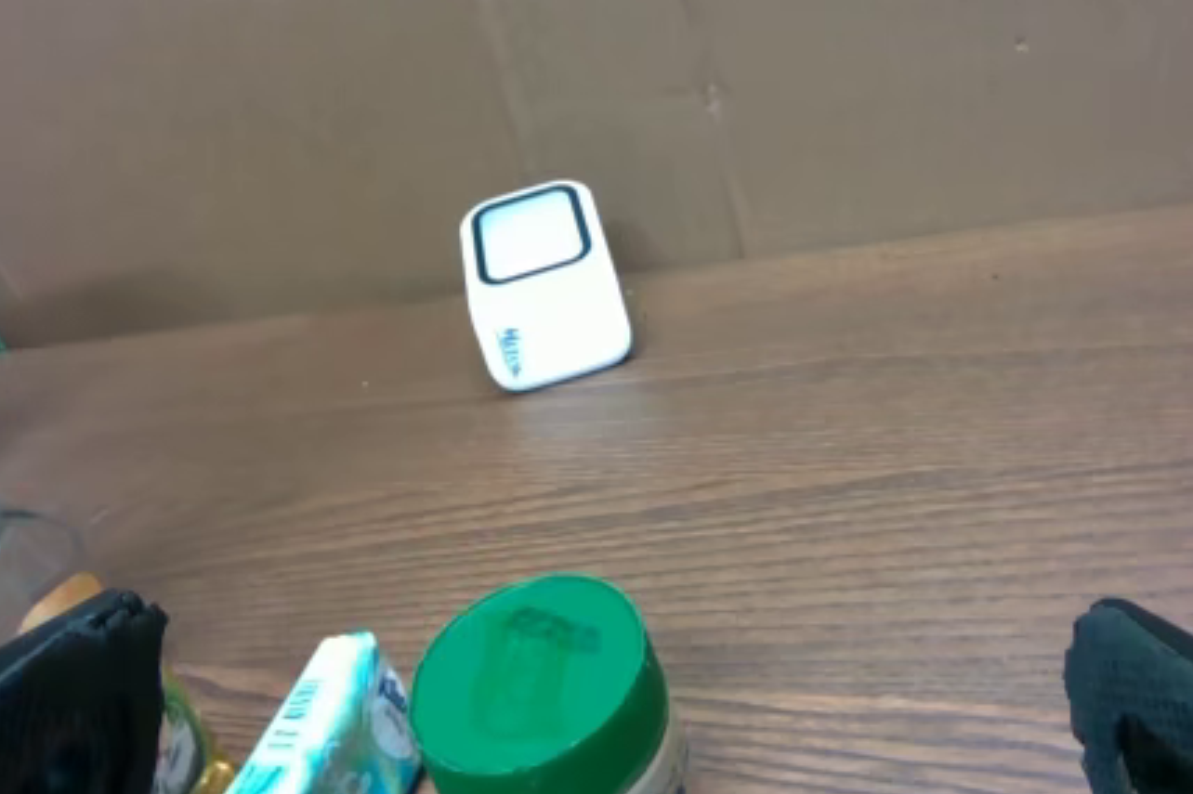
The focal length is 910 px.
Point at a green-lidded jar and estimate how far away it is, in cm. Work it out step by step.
Location: (544, 720)
Edge pixels: (413, 695), (667, 695)
Apparent span = 667 - 413 = 254 px
Real span: about 6.7 cm
Depth = focal length * real span / apparent span = 910 * 6.7 / 254 = 24.0 cm
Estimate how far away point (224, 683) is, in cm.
38.5
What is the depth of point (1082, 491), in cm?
36.0
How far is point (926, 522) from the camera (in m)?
0.367
